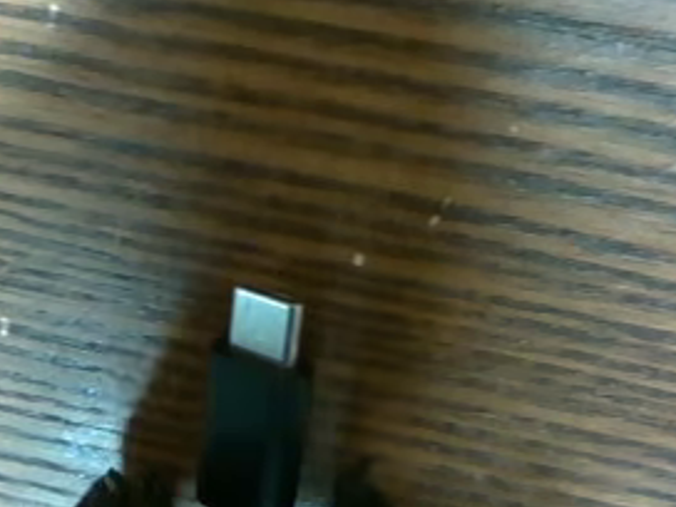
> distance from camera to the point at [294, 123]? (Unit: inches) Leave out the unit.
3.4
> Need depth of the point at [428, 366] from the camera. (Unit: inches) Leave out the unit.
3.7
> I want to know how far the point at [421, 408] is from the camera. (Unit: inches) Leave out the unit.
3.7
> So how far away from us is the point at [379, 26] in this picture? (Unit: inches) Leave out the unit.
3.2
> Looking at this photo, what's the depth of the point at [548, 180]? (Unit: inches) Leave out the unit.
3.4
